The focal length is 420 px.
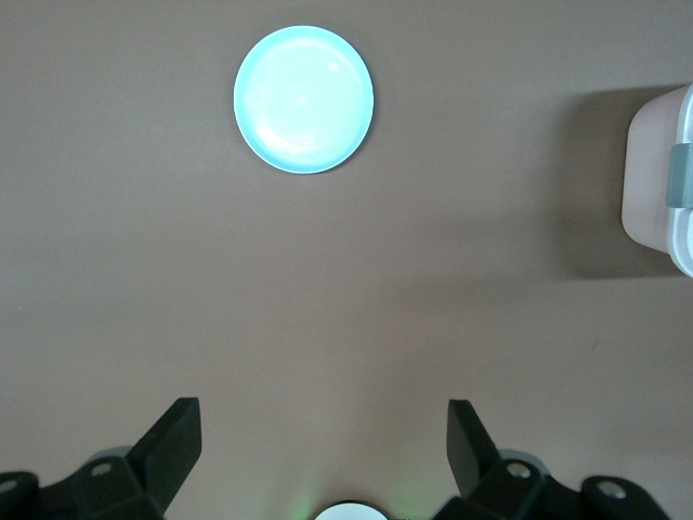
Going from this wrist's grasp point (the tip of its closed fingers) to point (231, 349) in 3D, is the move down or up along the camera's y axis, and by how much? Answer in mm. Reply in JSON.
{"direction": "down", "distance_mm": 68}

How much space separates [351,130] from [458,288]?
0.886ft

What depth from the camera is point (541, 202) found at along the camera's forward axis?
1.904 ft

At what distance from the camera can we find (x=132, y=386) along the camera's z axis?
667 millimetres

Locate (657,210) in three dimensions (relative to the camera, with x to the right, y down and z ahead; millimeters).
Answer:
(358, -63, 483)

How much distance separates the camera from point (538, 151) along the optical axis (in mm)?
566

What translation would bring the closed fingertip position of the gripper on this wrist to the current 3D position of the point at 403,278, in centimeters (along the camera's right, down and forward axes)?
(8.8, -4.2, 44.8)

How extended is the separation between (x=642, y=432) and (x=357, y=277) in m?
0.51

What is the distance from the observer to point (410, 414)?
0.66m

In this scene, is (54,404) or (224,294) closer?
(224,294)

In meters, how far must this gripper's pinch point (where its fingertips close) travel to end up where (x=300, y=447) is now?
0.57

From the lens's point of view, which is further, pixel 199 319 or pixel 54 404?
pixel 54 404

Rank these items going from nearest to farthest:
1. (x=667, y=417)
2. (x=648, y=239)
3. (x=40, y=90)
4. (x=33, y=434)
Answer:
1. (x=648, y=239)
2. (x=40, y=90)
3. (x=667, y=417)
4. (x=33, y=434)

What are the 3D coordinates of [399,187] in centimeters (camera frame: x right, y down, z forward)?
(6.8, -10.7, 58.5)

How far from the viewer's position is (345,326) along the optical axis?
63.1cm

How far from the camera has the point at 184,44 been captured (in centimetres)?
55.6

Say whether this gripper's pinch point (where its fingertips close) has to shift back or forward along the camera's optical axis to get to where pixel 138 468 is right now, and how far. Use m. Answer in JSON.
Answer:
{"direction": "back", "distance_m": 0.051}

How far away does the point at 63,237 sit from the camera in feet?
2.03

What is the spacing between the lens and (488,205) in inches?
23.01

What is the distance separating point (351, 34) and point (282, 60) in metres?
0.10

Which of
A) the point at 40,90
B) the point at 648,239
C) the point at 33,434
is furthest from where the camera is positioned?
the point at 33,434

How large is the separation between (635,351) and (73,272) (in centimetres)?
85.4

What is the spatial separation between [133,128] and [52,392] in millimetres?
447

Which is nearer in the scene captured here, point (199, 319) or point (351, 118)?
point (351, 118)

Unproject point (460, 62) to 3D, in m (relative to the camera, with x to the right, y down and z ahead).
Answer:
(0.145, -0.265, 0.547)

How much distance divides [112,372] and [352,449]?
40.3cm

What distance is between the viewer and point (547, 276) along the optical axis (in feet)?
1.98
